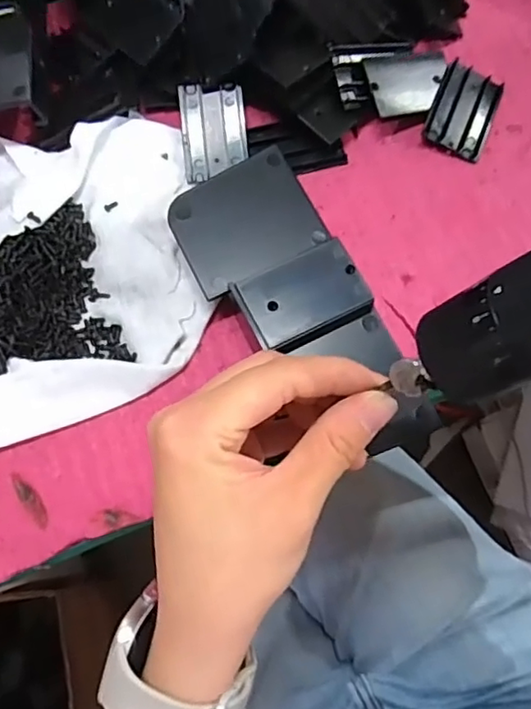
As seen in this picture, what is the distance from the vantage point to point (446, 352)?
0.610 ft

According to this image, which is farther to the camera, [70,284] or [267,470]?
[70,284]

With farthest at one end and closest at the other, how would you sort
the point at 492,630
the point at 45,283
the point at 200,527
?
1. the point at 492,630
2. the point at 45,283
3. the point at 200,527

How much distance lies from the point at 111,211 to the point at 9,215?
0.055 metres

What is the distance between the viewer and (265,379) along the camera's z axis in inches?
8.53

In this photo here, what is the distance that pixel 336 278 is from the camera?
28.7 cm

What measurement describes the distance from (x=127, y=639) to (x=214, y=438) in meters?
0.090

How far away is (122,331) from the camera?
0.310m

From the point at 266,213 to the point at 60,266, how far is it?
11.3cm

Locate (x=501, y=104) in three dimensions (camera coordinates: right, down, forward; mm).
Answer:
(138, -146, 348)

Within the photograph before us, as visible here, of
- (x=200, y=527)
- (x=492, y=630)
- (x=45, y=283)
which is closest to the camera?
(x=200, y=527)

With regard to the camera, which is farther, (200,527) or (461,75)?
(461,75)

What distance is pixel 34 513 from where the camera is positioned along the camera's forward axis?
29.1 cm

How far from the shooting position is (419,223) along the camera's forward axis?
1.074ft

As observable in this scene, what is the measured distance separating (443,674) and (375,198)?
32.1cm

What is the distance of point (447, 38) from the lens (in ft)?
1.197

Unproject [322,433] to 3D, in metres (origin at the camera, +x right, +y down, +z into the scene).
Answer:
(0.021, 0.029, 0.225)

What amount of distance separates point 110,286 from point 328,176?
137 mm

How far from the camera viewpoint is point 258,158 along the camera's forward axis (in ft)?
1.031

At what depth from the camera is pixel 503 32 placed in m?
0.367

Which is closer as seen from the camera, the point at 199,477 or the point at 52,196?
the point at 199,477

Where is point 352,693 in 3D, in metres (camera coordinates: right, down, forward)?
(0.060, 0.236, 0.425)

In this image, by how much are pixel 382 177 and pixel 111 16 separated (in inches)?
7.34
